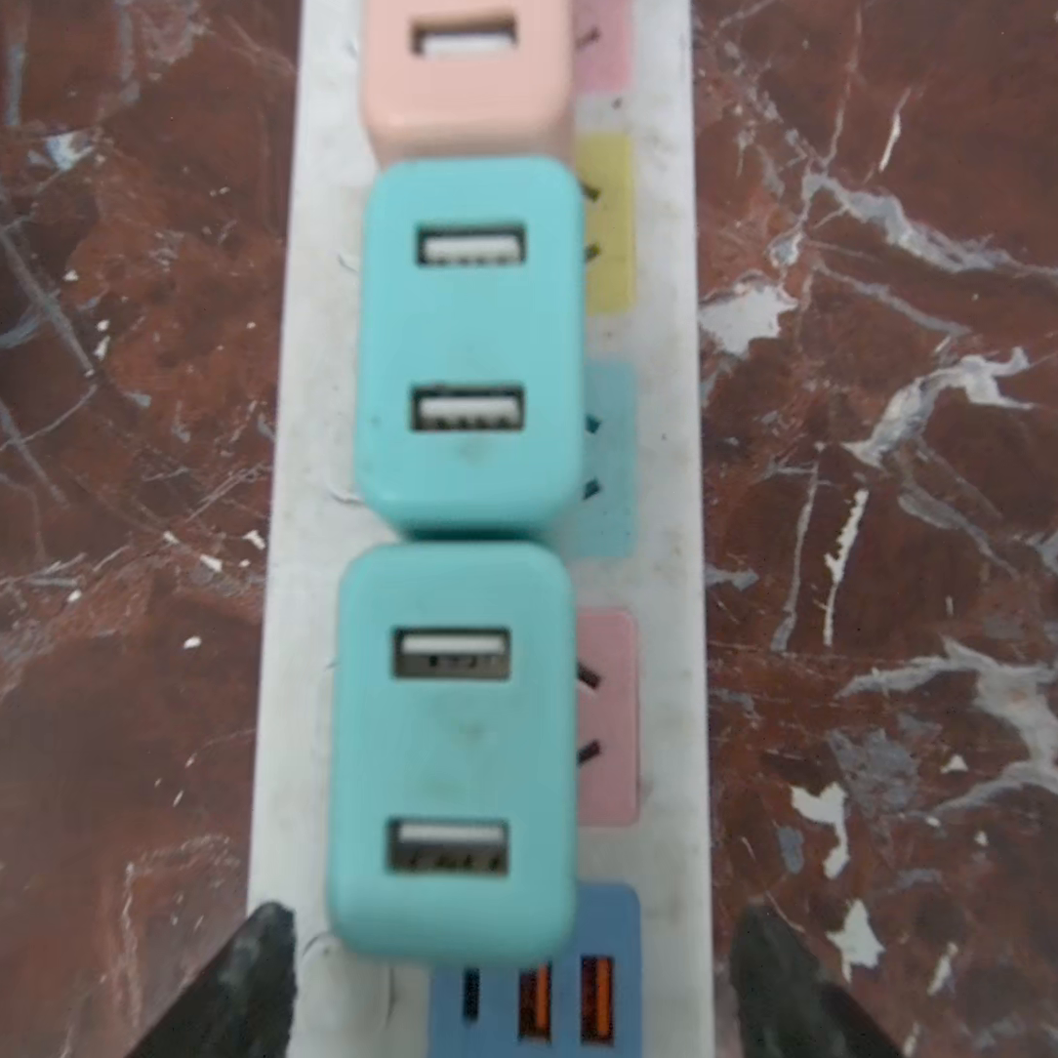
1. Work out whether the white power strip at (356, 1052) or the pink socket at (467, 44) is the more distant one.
white power strip
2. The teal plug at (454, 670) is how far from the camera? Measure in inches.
2.7
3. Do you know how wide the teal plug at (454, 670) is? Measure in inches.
1.0
